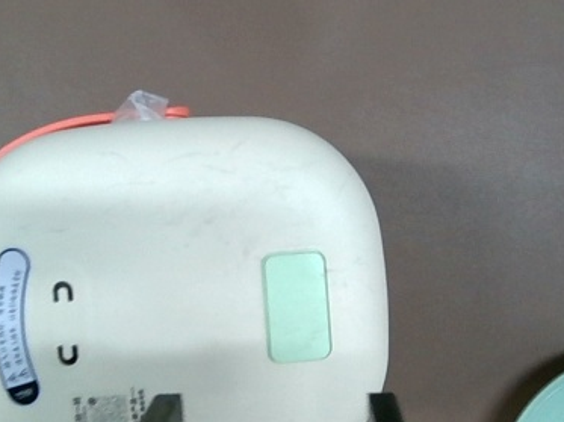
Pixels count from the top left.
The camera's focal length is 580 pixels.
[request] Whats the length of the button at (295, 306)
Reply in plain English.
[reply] In the real world, the longest dimension of the button at (295, 306) is about 5 cm.
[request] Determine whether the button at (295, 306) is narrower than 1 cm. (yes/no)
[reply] no
